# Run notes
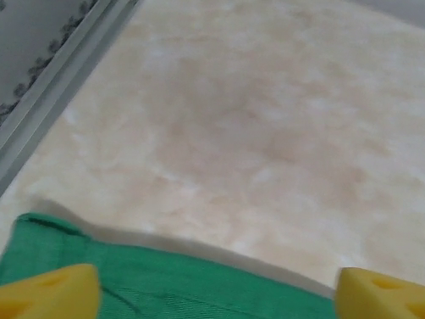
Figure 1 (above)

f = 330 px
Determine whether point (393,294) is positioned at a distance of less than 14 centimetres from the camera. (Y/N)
Y
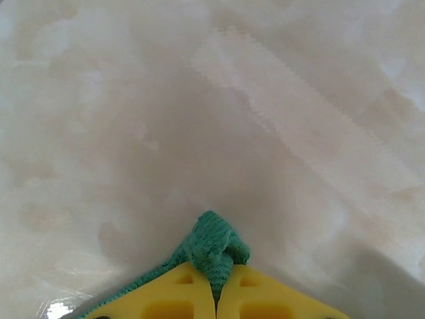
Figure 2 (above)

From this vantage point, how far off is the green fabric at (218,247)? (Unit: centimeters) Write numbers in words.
Nine centimetres
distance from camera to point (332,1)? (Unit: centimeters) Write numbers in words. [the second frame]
Nine centimetres
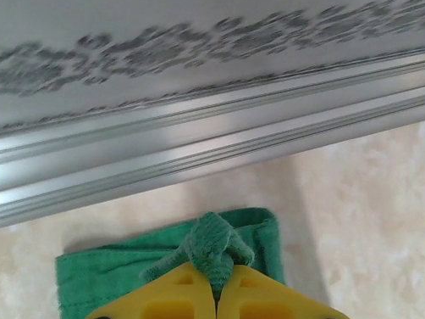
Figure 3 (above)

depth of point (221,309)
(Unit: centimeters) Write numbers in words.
Seven centimetres
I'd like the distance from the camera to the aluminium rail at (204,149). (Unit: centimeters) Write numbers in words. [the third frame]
Twenty-six centimetres
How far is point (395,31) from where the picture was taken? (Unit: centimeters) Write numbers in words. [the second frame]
Ten centimetres
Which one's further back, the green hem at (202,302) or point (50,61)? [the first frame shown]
Point (50,61)
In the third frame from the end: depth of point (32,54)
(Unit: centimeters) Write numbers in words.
Thirty-three centimetres
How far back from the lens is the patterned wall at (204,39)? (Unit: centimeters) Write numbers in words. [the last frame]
Sixteen centimetres
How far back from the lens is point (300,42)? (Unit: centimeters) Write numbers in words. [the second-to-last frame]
Nine centimetres
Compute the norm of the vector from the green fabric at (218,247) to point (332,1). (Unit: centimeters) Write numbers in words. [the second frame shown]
Eight centimetres
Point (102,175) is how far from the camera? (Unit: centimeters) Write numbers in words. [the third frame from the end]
Twenty-six centimetres
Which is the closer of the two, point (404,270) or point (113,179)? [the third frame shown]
Point (113,179)
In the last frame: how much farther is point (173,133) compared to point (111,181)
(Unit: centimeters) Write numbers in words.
Five centimetres
